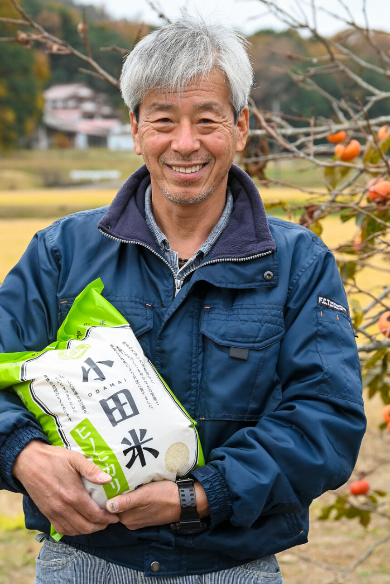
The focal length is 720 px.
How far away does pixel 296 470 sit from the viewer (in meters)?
1.40

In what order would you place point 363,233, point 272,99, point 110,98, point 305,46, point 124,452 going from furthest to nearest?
point 110,98 > point 305,46 > point 272,99 > point 363,233 > point 124,452

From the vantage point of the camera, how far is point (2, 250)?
1065cm

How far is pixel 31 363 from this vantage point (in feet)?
4.75

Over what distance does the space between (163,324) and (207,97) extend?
1.61ft

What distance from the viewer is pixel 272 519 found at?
4.91 feet

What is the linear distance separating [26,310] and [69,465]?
389 millimetres

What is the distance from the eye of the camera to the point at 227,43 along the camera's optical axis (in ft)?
5.13

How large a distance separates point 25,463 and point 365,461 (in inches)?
166

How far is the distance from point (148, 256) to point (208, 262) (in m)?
0.16

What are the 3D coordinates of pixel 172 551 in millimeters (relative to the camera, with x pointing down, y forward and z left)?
(540, 1484, 46)

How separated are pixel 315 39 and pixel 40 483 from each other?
2.25 meters

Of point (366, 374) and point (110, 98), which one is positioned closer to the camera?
point (366, 374)

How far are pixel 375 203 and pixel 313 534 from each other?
2370mm

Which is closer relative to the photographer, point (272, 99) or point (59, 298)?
point (59, 298)

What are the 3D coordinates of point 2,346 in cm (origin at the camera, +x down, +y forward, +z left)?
(12, 151, 41)

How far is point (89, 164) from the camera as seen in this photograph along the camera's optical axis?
28.0 m

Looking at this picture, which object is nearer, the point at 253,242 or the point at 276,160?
the point at 253,242

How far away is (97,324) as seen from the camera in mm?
1496

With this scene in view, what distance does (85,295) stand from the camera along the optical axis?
1.52m

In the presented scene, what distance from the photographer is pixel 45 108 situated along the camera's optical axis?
31681mm

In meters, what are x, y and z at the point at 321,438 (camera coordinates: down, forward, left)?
(0.29, 1.40, -0.25)

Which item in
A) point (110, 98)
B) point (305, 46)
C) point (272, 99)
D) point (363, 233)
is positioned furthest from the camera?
point (110, 98)
